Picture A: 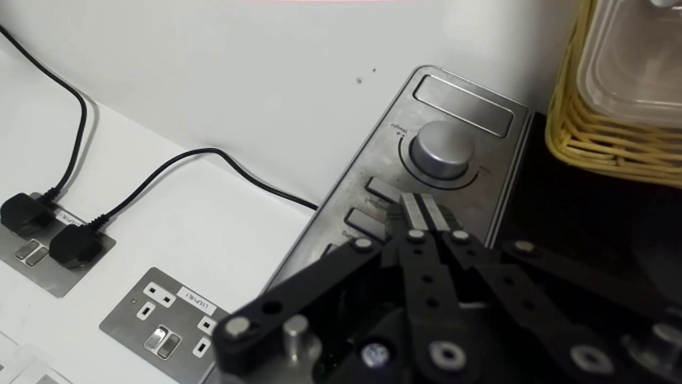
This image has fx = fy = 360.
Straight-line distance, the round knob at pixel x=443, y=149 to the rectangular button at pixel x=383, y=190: 4 centimeters.
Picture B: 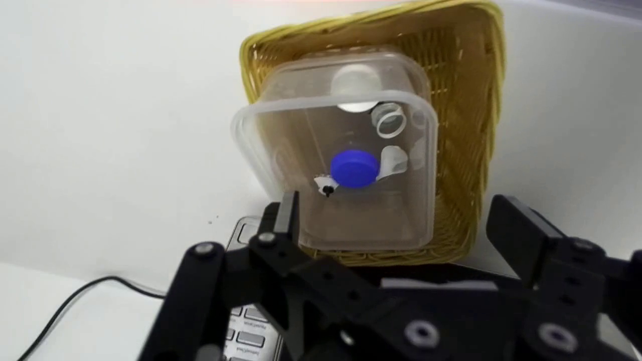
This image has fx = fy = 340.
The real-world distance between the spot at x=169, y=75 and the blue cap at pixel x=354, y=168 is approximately 19 centimeters.
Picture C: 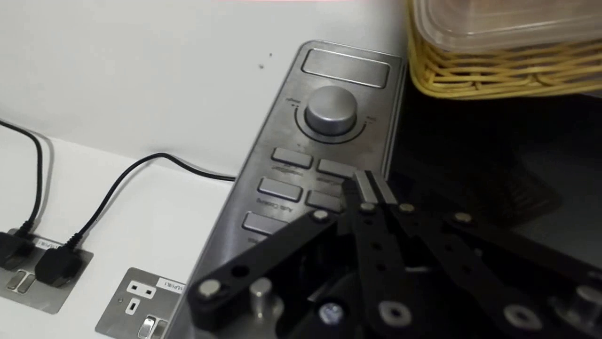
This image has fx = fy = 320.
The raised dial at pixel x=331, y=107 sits 19 centimeters from the camera.
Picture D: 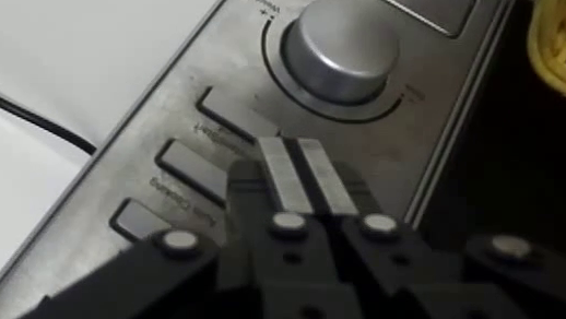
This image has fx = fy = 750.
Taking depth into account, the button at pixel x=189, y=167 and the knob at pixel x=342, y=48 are 6 centimeters apart.
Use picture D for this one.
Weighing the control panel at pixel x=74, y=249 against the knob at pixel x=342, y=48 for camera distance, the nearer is the control panel.
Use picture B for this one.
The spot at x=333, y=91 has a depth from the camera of 19 centimeters.
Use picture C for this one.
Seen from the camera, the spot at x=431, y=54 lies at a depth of 19 centimeters.
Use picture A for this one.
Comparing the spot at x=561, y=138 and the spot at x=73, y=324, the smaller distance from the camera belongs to the spot at x=561, y=138.
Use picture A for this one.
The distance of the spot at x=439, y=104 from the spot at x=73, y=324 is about 46 centimeters.
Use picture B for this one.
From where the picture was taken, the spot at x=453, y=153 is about 29 centimeters away.
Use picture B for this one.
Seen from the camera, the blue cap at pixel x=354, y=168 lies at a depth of 28 centimeters.
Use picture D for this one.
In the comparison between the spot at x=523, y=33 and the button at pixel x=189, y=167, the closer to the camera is the button at pixel x=189, y=167.
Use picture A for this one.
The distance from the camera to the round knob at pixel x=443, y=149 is 19 centimeters.
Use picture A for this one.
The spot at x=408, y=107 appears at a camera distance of 22 centimeters.
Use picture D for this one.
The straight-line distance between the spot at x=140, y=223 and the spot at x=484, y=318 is 9 centimeters.
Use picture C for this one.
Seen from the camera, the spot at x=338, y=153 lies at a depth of 19 centimeters.
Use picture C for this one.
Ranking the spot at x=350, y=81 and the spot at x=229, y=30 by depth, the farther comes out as the spot at x=229, y=30.
